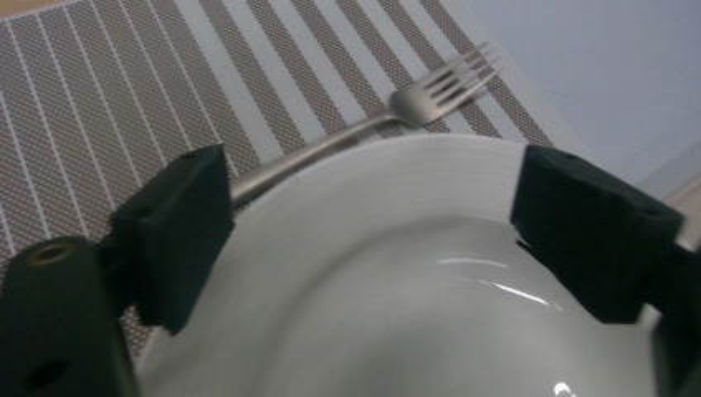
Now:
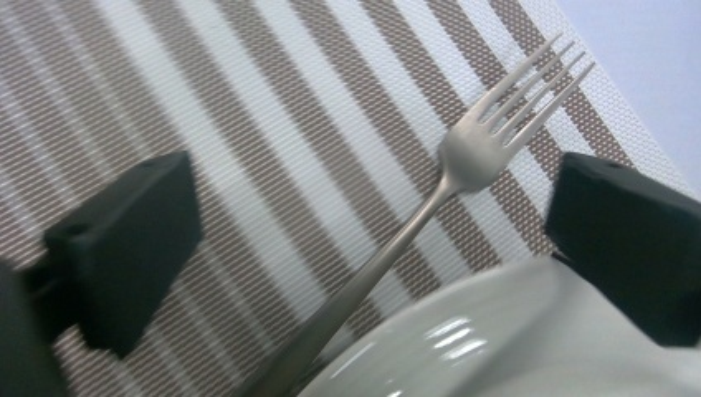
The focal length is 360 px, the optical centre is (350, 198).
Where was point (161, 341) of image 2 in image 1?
hidden
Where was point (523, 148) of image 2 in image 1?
[455, 110]
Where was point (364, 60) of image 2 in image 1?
[345, 46]
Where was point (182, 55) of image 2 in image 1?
[226, 33]
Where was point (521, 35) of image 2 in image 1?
[457, 41]
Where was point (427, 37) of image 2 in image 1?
[389, 37]
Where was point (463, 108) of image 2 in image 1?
[411, 80]
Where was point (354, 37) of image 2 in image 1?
[340, 33]
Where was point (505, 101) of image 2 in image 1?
[442, 79]
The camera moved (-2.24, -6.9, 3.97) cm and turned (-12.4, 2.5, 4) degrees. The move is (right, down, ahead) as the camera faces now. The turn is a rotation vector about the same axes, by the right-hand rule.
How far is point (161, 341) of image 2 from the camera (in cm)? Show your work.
In image 1: hidden, so can't triangulate
Depth ≈ 10.4 cm
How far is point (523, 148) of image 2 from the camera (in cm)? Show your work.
In image 1: (455, 110)
Lens distortion: small
Without the rotation = (455, 110) rotated by (12.4, -2.5, -4) degrees = (436, 16)
Disparity in y = 16 − 148 = -132 px
Pixels from centre = 16 − 198 = -182 px
Depth = (focal length × move down − pixels from centre × move ahead) / disparity = (360 × (-6.9) − (-182) × 3.97) / (-132) = (-2484 − (-722.54)) / (-132) = -1761.46 / (-132) = 13.3 cm
